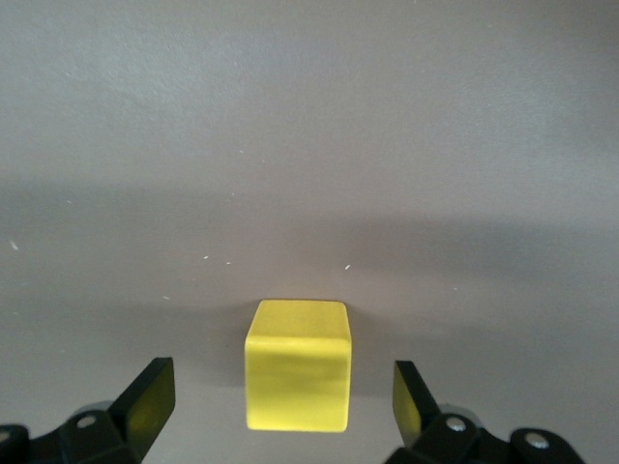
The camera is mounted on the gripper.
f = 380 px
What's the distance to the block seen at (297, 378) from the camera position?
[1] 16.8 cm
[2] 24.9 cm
1
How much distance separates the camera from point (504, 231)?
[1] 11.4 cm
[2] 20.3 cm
2
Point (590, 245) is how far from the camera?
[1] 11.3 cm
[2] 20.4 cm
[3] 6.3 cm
2
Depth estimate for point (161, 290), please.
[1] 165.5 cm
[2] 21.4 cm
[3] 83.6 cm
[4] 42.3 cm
2
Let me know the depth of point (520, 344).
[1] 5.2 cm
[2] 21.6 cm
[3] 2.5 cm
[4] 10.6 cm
2
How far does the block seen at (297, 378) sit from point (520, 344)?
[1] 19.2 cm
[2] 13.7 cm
2
